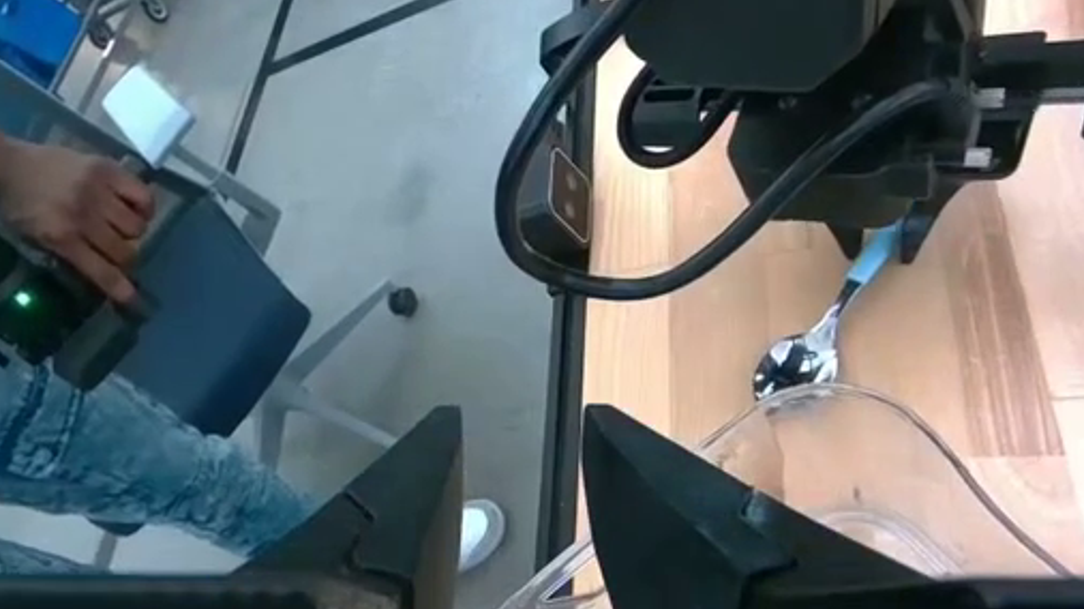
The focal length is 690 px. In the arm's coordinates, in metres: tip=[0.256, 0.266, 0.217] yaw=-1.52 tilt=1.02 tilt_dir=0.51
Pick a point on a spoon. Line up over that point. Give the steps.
Spoon: at (800, 361)
Going straight down, the gripper lands at: (812, 591)
Gap right in the image ≈ 0.017 m
Gap up in the image ≈ 0.094 m
Image right, in the arm's axes = (cos(yaw), sin(yaw)) = (cos(-1.52), sin(-1.52)) = (0.051, -0.999)
Image up, in the arm's axes = (-sin(yaw), cos(yaw)) = (0.999, 0.051)
Move = gap right × image right + gap up × image up = 0.017 × (0.051, -0.999) + 0.094 × (0.999, 0.051) = (0.095, -0.012) m
Target = tip + move = (0.256, 0.266) + (0.095, -0.012) = (0.351, 0.254) m
Length of the move = √(0.095² + (-0.012)²) = 0.096 m
Lined up before the move (within 0.02 m)? 0.096 ≥ 0.02, so no
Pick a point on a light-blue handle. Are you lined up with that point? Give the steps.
Light-blue handle: at (881, 247)
Going straight down, the gripper lands at: (812, 591)
Gap right in the image ≈ 0.060 m
Gap up in the image ≈ 0.139 m
Image right, in the arm's axes = (cos(yaw), sin(yaw)) = (cos(-1.52), sin(-1.52)) = (0.051, -0.999)
Image up, in the arm's axes = (-sin(yaw), cos(yaw)) = (0.999, 0.051)
Move = gap right × image right + gap up × image up = 0.060 × (0.051, -0.999) + 0.139 × (0.999, 0.051) = (0.142, -0.053) m
Target = tip + move = (0.256, 0.266) + (0.142, -0.053) = (0.398, 0.213) m
Length of the move = √(0.142² + (-0.053)²) = 0.152 m
Lined up (within 0.02 m)? 0.152 ≥ 0.02, so no
